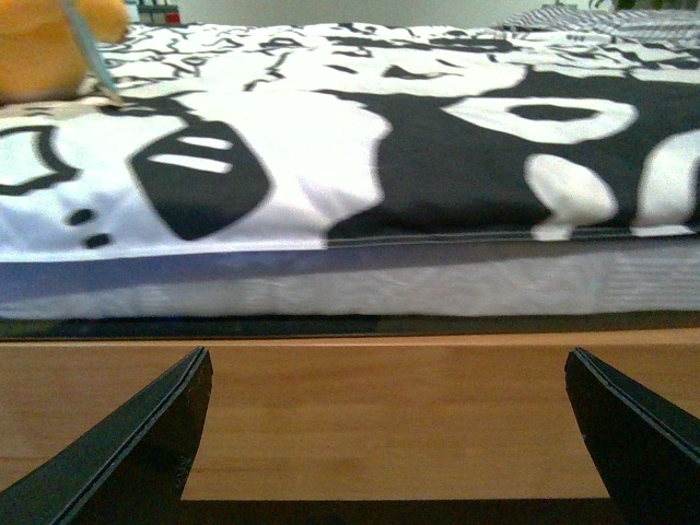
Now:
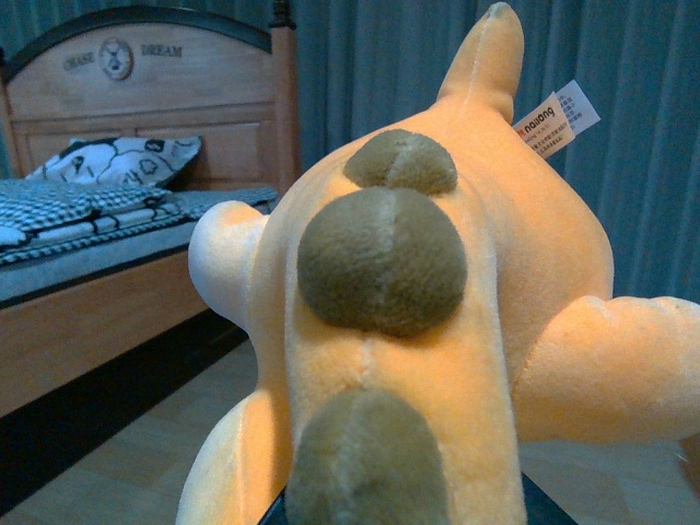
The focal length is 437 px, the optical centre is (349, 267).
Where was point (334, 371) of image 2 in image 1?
moved
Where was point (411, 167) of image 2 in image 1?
out of view
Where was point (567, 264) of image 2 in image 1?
out of view
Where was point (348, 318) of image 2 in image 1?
moved
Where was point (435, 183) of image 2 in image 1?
moved
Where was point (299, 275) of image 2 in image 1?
moved
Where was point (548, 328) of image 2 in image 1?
out of view
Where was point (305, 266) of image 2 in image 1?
moved
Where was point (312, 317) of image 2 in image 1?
moved
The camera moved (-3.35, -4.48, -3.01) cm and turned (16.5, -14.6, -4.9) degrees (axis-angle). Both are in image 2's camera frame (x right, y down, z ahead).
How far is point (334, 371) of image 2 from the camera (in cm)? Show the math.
In image 1: it moved, so can't triangulate
Depth ≈ 6.0 cm
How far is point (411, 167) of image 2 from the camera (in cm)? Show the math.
In image 1: out of view, so can't triangulate
Depth ≈ 7.0 cm
